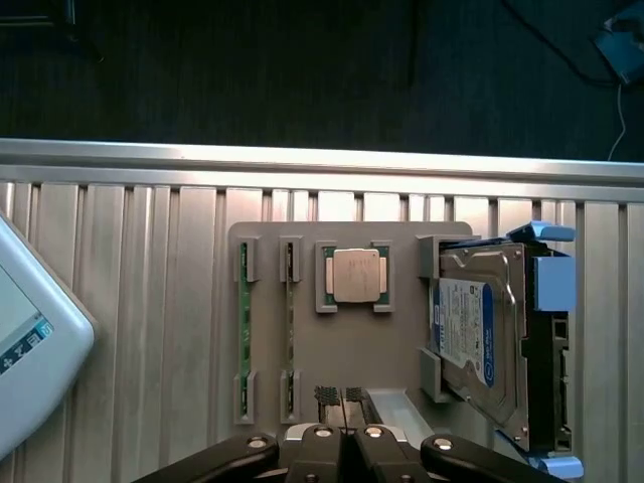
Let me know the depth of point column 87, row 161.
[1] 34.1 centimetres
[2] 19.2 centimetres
1
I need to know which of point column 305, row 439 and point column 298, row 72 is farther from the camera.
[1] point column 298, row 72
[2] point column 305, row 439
1
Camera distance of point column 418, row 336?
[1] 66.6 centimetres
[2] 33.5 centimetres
2
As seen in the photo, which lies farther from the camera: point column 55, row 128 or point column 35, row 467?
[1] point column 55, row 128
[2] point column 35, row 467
1
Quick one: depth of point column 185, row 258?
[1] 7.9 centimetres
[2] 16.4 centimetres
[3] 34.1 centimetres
3
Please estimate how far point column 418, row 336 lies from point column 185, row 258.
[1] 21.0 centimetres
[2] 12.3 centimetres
1
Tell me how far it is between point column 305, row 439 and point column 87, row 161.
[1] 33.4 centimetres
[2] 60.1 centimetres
1
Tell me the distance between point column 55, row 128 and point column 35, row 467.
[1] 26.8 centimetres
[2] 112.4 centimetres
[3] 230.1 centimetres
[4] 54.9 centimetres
2
